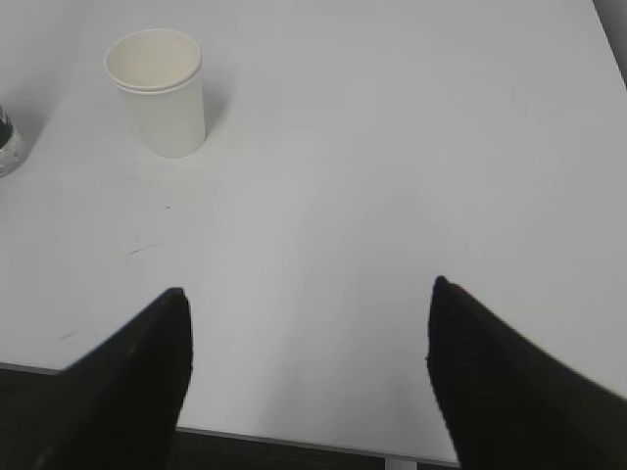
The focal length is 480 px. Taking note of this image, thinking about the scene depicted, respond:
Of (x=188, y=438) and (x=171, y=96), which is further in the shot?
(x=171, y=96)

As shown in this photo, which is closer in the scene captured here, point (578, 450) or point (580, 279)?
point (578, 450)

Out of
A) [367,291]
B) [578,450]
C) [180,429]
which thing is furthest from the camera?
[367,291]

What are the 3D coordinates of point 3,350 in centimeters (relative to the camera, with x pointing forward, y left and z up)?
(33.0, 21.3, -9.1)

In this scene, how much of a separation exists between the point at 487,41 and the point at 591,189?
8.50 inches

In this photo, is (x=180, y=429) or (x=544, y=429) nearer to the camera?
(x=544, y=429)

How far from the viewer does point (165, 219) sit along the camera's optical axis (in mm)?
395

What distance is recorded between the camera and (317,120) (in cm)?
46.6

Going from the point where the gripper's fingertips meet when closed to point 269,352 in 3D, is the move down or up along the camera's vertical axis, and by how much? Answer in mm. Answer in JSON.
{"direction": "down", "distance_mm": 69}

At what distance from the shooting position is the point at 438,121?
1.547 ft

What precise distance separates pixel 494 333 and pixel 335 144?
1.207 feet

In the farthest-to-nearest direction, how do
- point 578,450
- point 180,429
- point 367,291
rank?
point 367,291, point 180,429, point 578,450

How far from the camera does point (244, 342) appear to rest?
340 mm

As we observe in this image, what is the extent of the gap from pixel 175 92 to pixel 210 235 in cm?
11.4

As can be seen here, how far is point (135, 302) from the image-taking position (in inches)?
13.93

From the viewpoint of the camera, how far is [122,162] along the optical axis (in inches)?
16.85

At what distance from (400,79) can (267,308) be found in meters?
0.287

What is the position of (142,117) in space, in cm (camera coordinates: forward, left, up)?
(38.7, 13.9, 8.0)

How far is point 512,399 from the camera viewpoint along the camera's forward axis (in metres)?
0.079

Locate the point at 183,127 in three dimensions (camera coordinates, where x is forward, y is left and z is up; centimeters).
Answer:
(40.4, 11.1, 7.5)

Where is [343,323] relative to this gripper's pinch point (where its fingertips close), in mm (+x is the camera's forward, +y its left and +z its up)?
(229, -21, -52)

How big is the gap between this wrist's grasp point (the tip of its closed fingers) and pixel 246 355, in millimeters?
229

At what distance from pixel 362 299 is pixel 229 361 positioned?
106 mm

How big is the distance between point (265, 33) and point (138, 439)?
0.516 meters

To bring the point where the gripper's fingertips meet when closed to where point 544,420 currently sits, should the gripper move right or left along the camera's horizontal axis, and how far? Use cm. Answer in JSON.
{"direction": "right", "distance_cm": 3.4}

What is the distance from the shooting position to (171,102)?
1.222 ft

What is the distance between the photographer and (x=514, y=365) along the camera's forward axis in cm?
8.3
